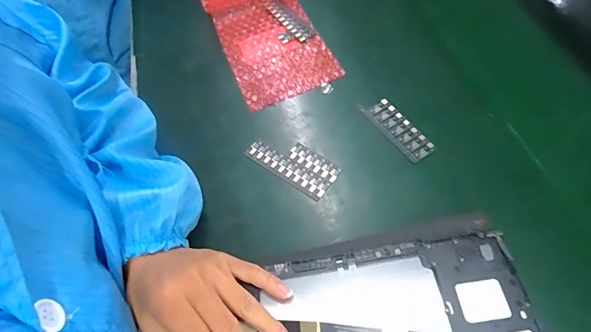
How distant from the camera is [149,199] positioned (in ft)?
1.046

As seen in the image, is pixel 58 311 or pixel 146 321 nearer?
pixel 58 311

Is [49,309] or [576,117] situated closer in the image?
[49,309]

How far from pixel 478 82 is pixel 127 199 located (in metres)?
0.412

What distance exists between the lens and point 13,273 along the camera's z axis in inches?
7.50

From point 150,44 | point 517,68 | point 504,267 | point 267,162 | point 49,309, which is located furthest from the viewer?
point 150,44

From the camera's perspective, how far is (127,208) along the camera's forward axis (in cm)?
31.8

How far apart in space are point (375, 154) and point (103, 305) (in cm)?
44.5

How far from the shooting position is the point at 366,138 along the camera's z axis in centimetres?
61.4

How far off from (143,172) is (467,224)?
0.278 m

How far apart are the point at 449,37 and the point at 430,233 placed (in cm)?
29.2

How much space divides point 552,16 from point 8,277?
639 mm

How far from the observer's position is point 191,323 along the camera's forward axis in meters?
0.268

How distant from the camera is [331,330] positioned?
285 millimetres

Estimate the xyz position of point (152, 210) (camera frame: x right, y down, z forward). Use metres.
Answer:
(-0.117, 0.037, 0.319)

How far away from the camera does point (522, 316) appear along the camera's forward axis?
273mm

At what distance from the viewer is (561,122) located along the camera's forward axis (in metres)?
0.424

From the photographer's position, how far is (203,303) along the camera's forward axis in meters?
0.275

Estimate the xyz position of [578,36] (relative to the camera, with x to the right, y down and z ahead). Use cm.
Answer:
(36.8, -16.9, 50.4)

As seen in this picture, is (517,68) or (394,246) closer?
(394,246)

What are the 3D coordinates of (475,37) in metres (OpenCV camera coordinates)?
(0.225, -0.161, 0.483)

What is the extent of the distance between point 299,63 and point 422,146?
0.595 ft

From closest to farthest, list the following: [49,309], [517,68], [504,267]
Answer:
1. [49,309]
2. [504,267]
3. [517,68]
